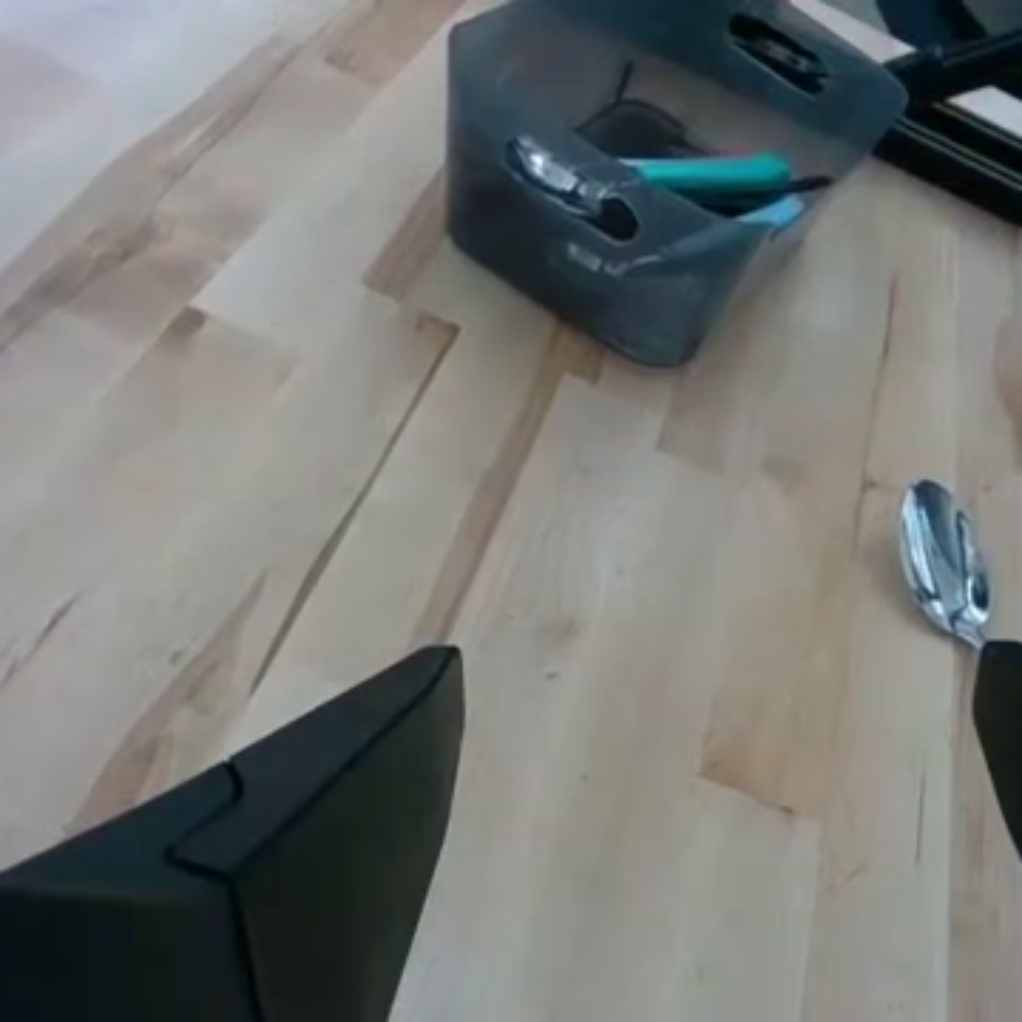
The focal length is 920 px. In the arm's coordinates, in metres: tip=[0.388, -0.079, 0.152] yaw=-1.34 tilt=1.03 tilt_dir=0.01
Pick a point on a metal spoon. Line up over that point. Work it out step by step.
Metal spoon: pixel (946, 557)
Going straight down, the gripper lands at: (464, 956)
Offset right in the picture ≈ 0.171 m
Offset up in the picture ≈ 0.154 m
Picture right, in the arm's axes = (cos(yaw), sin(yaw)) = (cos(-1.34), sin(-1.34)) = (0.229, -0.973)
Picture up, in the arm's axes = (-sin(yaw), cos(yaw)) = (0.973, 0.229)
Move = offset right * picture right + offset up * picture up = 0.171 * (0.229, -0.973) + 0.154 * (0.973, 0.229) = (0.189, -0.131) m
Goal = tip + move = (0.388, -0.079) + (0.189, -0.131) = (0.577, -0.210) m
Distance to move = sqrt(0.189^2 + (-0.131)^2) = 0.230 m
Lined up already (within 0.02 m)? 0.230 >= 0.02, so no
